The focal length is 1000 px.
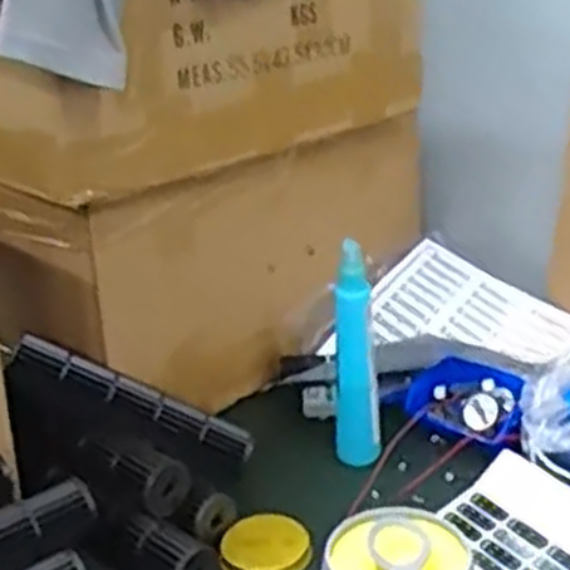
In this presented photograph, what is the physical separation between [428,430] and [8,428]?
37.7 cm

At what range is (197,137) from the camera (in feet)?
2.998

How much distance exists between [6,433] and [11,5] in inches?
14.39

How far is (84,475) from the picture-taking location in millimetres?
869

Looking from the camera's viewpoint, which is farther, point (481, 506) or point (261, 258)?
point (261, 258)

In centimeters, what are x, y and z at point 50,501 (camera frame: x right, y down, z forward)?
(-18.0, 16.6, 79.2)

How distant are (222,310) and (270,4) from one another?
12.37 inches

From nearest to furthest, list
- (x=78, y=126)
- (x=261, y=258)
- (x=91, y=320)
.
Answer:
1. (x=78, y=126)
2. (x=91, y=320)
3. (x=261, y=258)

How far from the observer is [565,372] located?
881 millimetres

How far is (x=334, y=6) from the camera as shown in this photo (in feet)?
3.204

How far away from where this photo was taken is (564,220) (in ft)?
3.728

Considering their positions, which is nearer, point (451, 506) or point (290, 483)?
point (451, 506)

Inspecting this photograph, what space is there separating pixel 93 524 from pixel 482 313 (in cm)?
52.9

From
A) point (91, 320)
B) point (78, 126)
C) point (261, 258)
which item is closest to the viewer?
point (78, 126)

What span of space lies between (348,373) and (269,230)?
7.77 inches

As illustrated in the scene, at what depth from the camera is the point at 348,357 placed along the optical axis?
3.015 feet

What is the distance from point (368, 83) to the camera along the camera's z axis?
40.91 inches

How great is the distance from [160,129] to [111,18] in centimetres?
13.4

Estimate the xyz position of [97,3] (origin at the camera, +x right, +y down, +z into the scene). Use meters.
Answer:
(-0.143, -0.215, 0.758)

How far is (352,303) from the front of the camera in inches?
34.92

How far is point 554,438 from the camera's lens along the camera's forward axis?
0.875 meters

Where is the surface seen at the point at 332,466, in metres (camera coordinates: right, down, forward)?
(0.045, 0.173, 0.978)
